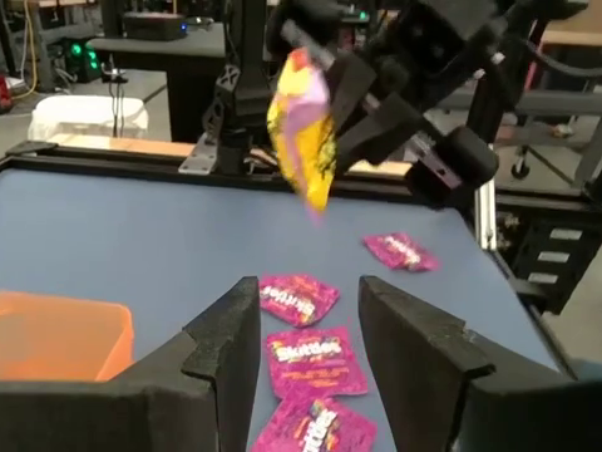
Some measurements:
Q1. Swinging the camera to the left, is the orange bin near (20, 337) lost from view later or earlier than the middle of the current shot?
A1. later

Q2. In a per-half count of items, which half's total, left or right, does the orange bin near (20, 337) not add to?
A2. right

